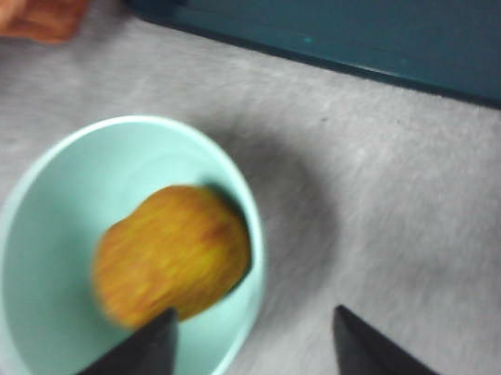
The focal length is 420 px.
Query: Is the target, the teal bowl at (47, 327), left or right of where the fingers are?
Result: Left
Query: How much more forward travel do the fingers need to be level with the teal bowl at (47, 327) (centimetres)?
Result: 5.0 centimetres
